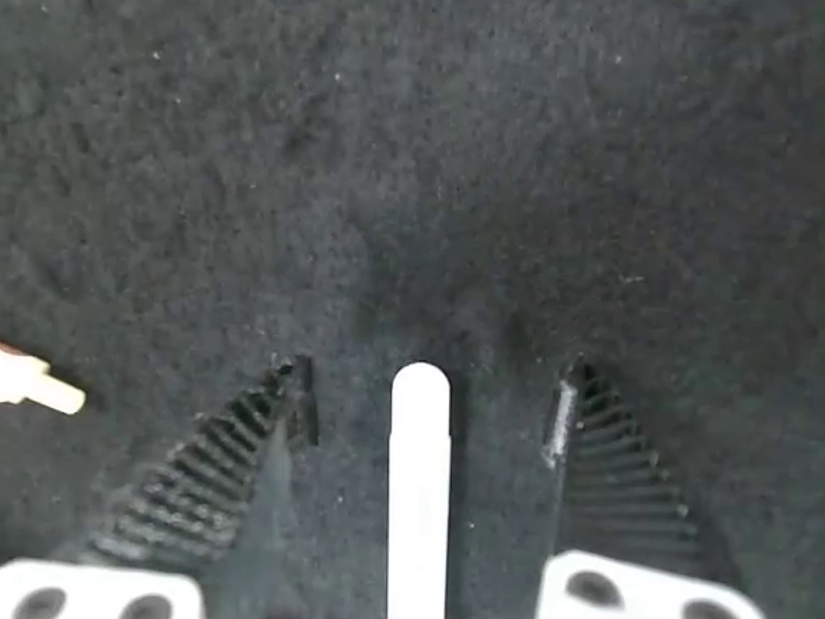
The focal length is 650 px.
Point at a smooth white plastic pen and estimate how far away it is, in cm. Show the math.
Position in the image: (419, 514)
Opposite edges: (389, 501), (448, 502)
Apparent size = sqrt((448 - 389)^2 + (502 - 501)^2) = 59 px
True size: about 1.4 cm
Distance from the camera = focal length * true size / apparent size = 650 * 1.4 / 59 = 15.4 cm
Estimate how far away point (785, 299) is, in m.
0.132
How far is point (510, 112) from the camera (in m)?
0.132
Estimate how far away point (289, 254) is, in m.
0.148
